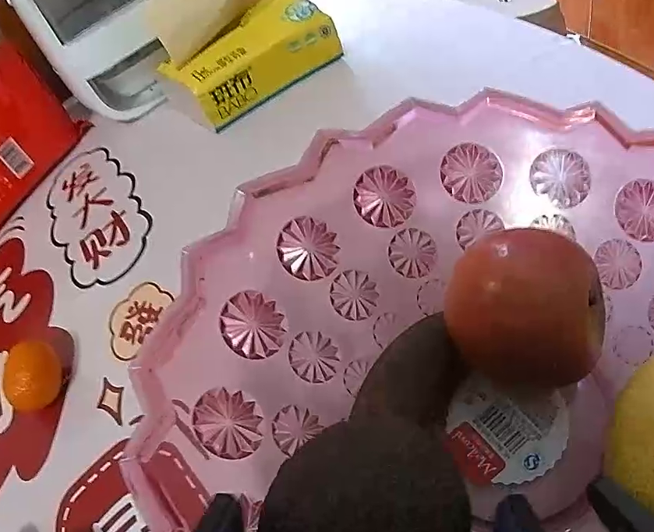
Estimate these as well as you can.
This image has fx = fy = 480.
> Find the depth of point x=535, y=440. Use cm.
Roughly 17.4 centimetres
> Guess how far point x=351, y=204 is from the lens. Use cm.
Roughly 22.1 centimetres
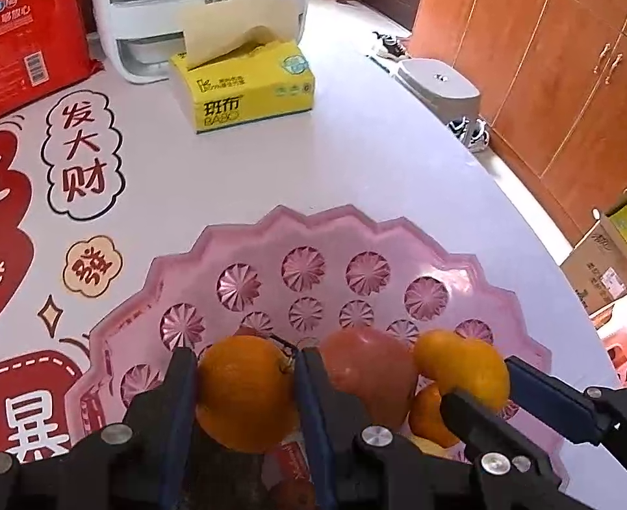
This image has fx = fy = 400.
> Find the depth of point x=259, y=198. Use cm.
Roughly 34.1 centimetres
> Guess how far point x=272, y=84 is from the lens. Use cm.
Roughly 37.0 centimetres
